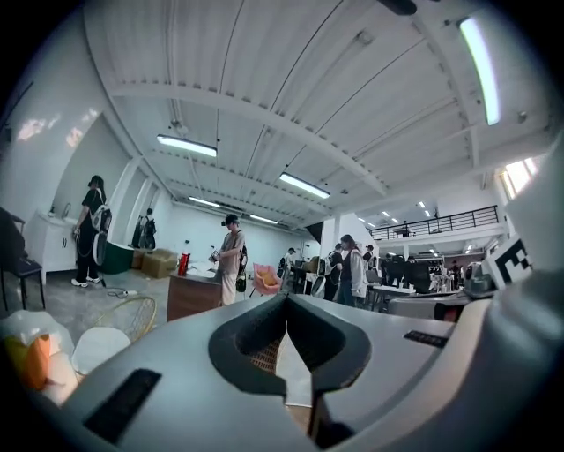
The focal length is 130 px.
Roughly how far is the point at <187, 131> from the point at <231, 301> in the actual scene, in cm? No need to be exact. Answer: 274 cm.
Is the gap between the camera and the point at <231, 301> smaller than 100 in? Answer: Yes.
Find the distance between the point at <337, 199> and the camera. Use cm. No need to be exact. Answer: 349 cm.
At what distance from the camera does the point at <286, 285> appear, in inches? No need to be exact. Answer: 179 in.
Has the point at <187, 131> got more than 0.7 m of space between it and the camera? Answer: Yes.
